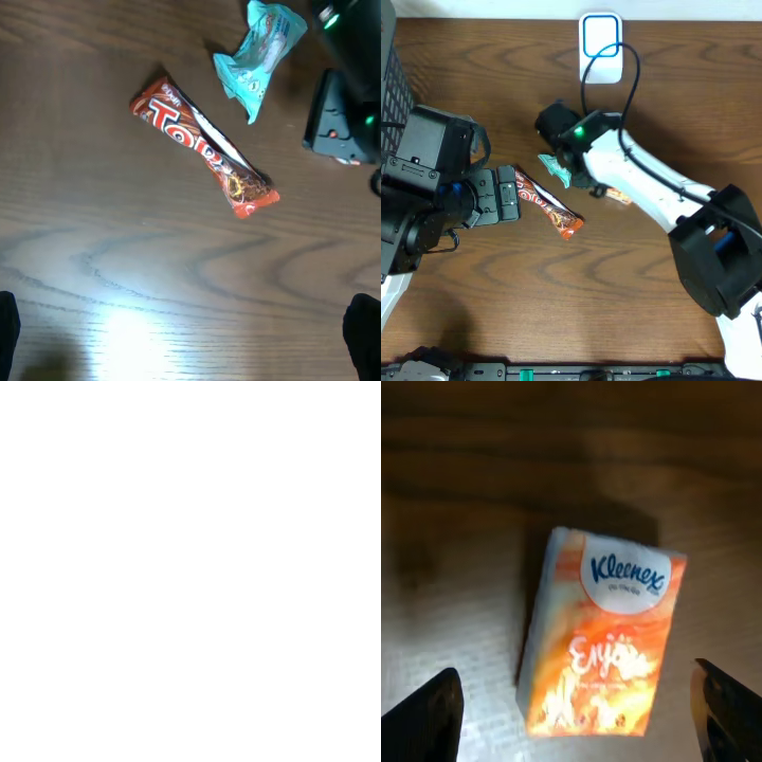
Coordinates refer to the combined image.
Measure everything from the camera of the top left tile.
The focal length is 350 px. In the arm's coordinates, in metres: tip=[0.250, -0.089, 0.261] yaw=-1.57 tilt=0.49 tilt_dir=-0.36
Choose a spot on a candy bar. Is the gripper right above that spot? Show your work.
Candy bar: at (202, 148)
Going straight down, the gripper lands at: (130, 223)
Error right in the image ≈ 0.066 m
Error up in the image ≈ 0.075 m
Image right, in the arm's axes = (cos(yaw), sin(yaw)) = (cos(-1.57), sin(-1.57)) = (0.001, -1.000)
Image up, in the arm's axes = (-sin(yaw), cos(yaw)) = (1.000, 0.001)
Move = error right × image right + error up × image up = 0.066 × (0.001, -1.000) + 0.075 × (1.000, 0.001) = (0.075, -0.066) m
Goal = tip + move = (0.250, -0.089) + (0.075, -0.066) = (0.325, -0.155) m
Distance to move = √(0.075² + (-0.066)²) = 0.100 m
Lined up (within 0.02 m)? 0.100 ≥ 0.02, so no
